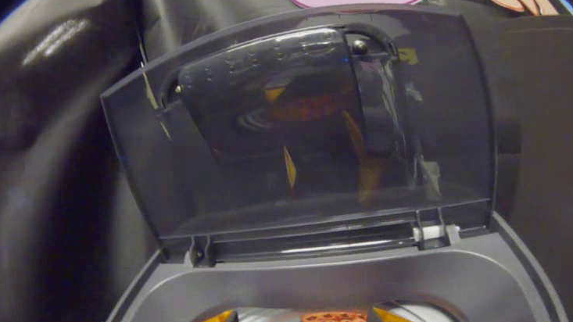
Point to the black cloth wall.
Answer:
(33,116)

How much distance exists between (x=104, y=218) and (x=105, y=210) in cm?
1.3

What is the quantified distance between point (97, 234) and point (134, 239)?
67 mm

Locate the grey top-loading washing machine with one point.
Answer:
(502, 296)

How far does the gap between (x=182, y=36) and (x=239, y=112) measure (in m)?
0.29

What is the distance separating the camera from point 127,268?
29.9 centimetres

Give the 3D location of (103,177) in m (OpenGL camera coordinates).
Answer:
(-0.267, -0.009, -0.306)

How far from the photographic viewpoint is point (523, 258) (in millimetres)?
106

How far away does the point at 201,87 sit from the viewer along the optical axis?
204mm

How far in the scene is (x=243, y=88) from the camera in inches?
7.85

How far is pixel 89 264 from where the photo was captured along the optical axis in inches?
9.75

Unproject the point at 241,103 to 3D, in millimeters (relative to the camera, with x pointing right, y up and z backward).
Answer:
(-37, 55, -206)

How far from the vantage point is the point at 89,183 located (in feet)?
0.92

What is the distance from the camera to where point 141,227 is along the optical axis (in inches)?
13.60

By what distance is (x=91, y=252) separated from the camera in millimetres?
257
